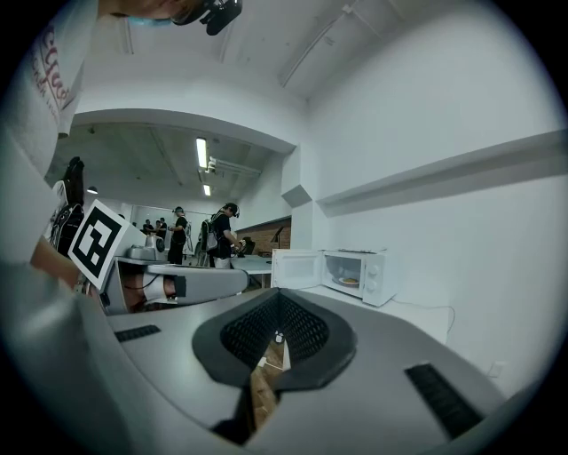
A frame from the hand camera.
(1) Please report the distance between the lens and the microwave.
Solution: It's 92 cm away.
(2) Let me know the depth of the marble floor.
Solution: No marble floor in view, so I can't say.
